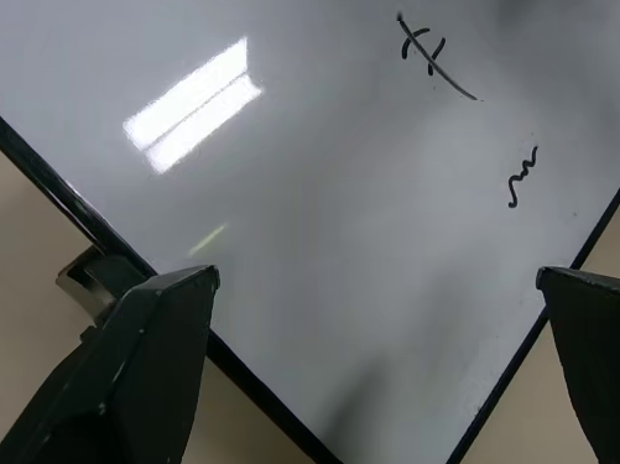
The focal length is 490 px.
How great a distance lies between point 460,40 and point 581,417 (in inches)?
5.43

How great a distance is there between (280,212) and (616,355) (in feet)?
0.289

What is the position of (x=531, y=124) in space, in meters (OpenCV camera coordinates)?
(0.087, -0.042, 0.186)

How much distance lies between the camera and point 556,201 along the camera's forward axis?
18.8cm

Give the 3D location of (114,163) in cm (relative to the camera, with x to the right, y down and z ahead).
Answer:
(-4.6, -1.6, 11.9)

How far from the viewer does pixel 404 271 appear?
152 mm

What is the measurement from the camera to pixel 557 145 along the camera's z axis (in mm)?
192

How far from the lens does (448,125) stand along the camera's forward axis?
0.551ft

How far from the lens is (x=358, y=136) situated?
0.151 metres

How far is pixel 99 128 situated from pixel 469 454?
0.491ft

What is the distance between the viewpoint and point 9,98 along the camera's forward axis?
11.0 centimetres

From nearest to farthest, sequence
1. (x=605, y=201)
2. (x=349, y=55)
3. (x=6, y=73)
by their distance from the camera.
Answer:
(x=6, y=73) < (x=349, y=55) < (x=605, y=201)

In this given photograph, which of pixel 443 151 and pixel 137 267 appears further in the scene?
pixel 443 151

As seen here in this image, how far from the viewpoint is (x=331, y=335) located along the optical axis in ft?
0.450

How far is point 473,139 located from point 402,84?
3.4 cm

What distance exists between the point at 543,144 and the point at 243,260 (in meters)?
0.132

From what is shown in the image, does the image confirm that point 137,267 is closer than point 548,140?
Yes

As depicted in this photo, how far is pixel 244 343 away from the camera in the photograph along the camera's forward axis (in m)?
0.126

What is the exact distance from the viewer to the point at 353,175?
0.149 meters

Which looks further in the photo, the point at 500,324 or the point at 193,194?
the point at 500,324

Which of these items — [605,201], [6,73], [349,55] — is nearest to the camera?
[6,73]

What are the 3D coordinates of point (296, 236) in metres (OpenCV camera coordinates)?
(-0.004, 0.001, 0.137)
